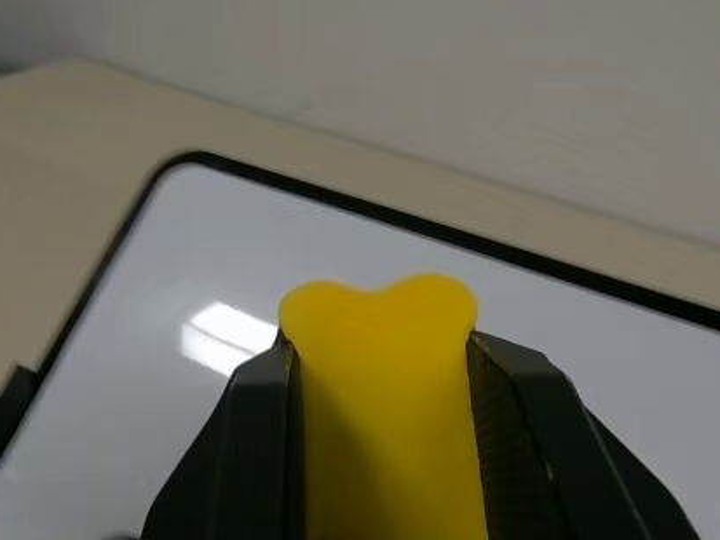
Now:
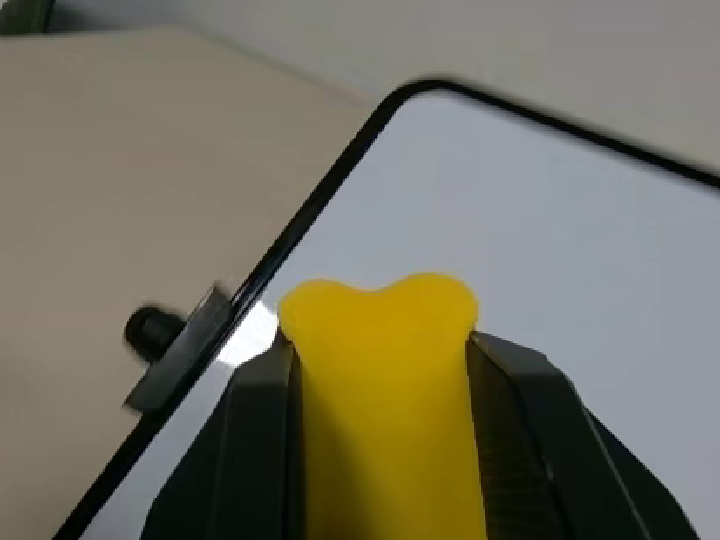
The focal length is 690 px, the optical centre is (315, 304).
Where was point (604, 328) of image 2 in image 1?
hidden
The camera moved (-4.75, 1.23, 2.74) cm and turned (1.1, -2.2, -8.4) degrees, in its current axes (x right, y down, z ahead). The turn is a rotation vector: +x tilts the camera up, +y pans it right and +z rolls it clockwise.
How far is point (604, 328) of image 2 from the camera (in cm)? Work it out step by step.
In image 1: hidden, so can't triangulate
Estimated depth: about 13.4 cm
